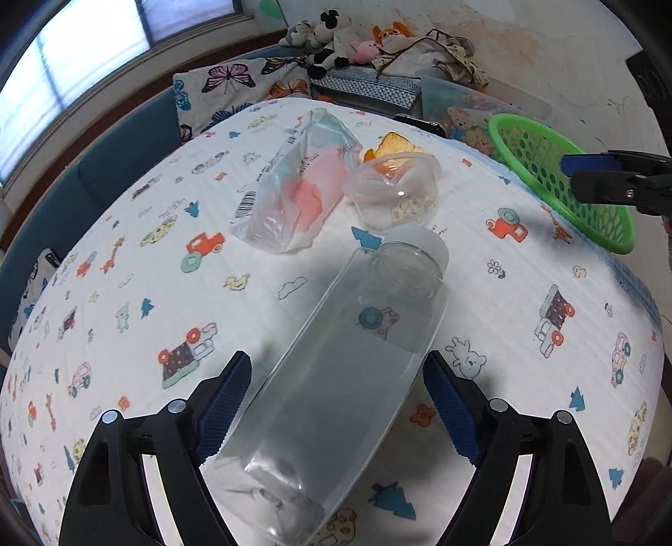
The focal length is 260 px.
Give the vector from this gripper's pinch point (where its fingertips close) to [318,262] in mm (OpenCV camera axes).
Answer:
(-11, -51, 42)

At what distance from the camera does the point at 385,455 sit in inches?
4.30

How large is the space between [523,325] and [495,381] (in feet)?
0.143

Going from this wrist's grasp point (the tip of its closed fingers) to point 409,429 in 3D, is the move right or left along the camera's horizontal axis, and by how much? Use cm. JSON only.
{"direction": "right", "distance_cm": 3.9}

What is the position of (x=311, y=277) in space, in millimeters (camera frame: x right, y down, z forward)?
(-15, -5, 167)

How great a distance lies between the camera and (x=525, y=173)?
0.630ft

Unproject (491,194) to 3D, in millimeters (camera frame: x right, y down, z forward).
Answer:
(140, -82, 190)

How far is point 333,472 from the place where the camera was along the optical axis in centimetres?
10.6

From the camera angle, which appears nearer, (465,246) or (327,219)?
(465,246)

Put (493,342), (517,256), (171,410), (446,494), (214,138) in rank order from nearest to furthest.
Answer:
(171,410) < (446,494) < (493,342) < (517,256) < (214,138)

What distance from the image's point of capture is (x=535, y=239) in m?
0.163

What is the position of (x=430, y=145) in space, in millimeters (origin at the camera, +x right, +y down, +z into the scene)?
(102, -150, 234)

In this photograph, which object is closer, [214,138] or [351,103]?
[214,138]

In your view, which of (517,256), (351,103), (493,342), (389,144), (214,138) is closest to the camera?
(493,342)

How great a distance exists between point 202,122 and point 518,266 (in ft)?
3.420

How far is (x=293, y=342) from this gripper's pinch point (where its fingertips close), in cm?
2.8

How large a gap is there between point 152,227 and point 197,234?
7.8 centimetres

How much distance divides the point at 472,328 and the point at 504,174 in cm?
18.0

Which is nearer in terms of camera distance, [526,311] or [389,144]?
[526,311]

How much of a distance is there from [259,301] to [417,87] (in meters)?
0.926

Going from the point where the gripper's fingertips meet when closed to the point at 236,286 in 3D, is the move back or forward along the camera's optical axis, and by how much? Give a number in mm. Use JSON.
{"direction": "forward", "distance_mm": 40}

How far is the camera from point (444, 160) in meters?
0.219

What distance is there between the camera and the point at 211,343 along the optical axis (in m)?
0.150

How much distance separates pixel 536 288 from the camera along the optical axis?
14.3 centimetres

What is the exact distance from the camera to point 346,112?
294 millimetres

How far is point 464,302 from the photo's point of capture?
0.480 feet

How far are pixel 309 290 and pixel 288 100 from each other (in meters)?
0.373
